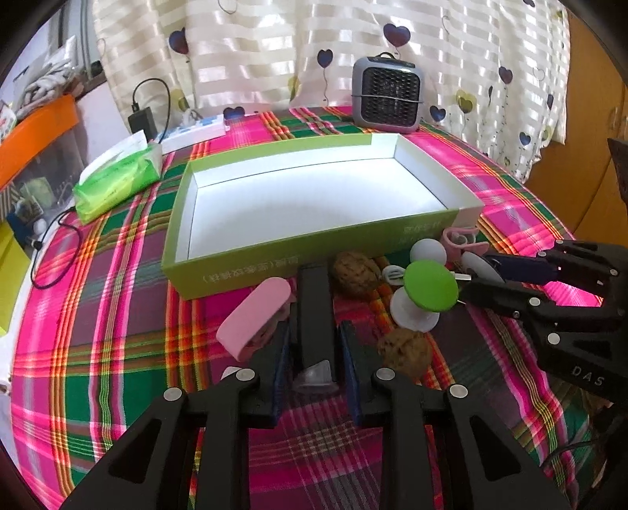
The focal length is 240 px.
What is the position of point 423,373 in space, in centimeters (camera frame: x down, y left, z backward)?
(5.5, -5.6, -10.7)

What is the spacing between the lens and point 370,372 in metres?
0.081

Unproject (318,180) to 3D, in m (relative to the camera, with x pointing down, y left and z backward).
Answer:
(-0.087, -0.004, -0.234)

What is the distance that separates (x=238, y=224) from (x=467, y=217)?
189 mm

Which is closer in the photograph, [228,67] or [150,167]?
[150,167]

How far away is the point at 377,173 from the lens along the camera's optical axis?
0.244m

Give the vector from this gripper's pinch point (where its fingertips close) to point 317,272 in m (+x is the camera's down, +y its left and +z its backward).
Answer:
(-0.031, -0.002, -0.004)

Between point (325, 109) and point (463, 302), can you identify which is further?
point (325, 109)

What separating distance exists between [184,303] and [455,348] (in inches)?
6.99

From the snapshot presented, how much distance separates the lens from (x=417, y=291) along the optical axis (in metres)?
0.116

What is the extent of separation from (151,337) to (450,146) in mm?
480

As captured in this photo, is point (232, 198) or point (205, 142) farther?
point (205, 142)

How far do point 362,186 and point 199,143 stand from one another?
297 mm

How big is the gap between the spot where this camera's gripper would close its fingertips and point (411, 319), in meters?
0.058

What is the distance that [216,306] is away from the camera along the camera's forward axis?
0.472ft

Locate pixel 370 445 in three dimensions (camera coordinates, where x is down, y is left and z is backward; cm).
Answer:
(8.9, -2.8, -9.3)

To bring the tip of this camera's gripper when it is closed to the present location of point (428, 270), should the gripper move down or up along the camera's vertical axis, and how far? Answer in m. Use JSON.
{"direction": "up", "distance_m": 0.032}

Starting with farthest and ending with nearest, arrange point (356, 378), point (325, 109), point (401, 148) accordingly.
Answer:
1. point (325, 109)
2. point (401, 148)
3. point (356, 378)

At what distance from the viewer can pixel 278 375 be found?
0.264 ft

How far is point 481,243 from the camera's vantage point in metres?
0.157

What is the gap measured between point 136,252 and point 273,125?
1.059ft

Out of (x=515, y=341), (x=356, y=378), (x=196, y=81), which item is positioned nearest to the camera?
(x=356, y=378)

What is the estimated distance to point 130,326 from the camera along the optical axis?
13.2 cm

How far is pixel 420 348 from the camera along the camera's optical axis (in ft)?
0.352

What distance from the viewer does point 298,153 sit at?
238 mm

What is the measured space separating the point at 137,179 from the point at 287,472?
324mm

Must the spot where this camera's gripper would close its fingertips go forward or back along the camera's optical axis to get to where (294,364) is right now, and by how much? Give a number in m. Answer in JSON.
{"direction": "back", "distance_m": 0.026}
